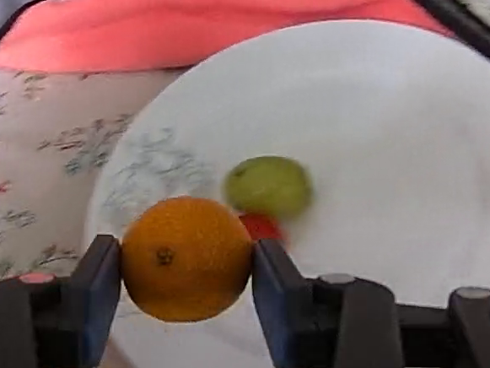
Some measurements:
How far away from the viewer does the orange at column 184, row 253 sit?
135 mm
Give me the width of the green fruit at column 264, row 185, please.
24 mm
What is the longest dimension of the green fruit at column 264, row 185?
36 mm
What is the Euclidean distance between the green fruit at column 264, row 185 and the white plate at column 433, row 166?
75 mm
